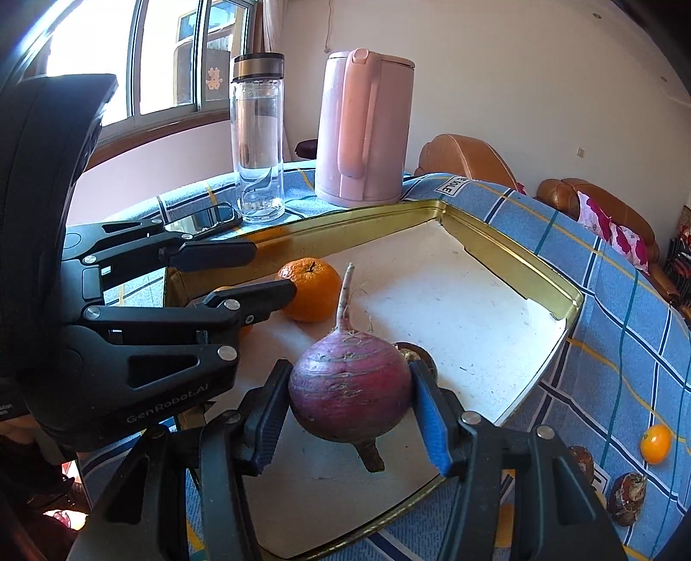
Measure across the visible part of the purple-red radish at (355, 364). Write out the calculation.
Physical size ≈ 4.3 cm
Edge pixels: (315, 343), (411, 394)
Apparent size = √((411 - 315)² + (394 - 343)²) = 109 px
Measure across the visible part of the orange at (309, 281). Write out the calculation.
Physical size ≈ 4.4 cm
Edge pixels: (305, 257), (317, 322)
Apparent size = √((317 - 305)² + (322 - 257)²) = 66 px
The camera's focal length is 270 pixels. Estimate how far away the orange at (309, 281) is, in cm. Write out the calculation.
Depth = focal length · physical size / apparent size = 270 · 4.4 / 66 = 18.0 cm
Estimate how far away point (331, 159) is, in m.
0.327
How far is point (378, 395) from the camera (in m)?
0.088
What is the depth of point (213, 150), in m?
1.260
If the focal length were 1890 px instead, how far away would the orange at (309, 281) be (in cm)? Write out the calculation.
Depth = focal length · physical size / apparent size = 1890 · 4.4 / 66 = 126.0 cm
